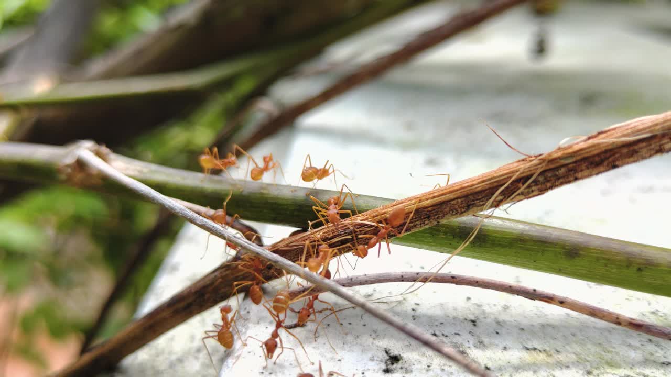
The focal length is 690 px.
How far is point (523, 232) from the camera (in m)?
0.11
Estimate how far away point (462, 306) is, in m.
0.12
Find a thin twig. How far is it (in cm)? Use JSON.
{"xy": [281, 262], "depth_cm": 9.9}
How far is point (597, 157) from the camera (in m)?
0.10
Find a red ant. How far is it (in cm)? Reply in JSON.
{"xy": [279, 324], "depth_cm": 11.5}
